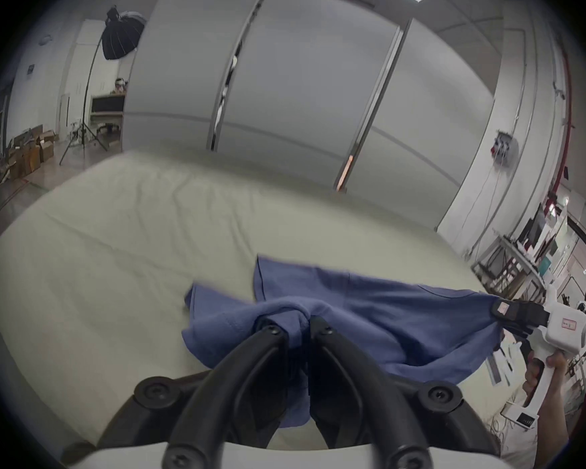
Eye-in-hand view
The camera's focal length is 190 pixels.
measured depth of the spot at column 308, row 148: 128.3 cm
nearer of the spot at column 153, row 349 and the spot at column 416, row 224: the spot at column 153, row 349
farther-by the spot at column 426, row 179 vs the spot at column 233, row 74: 39.4 cm
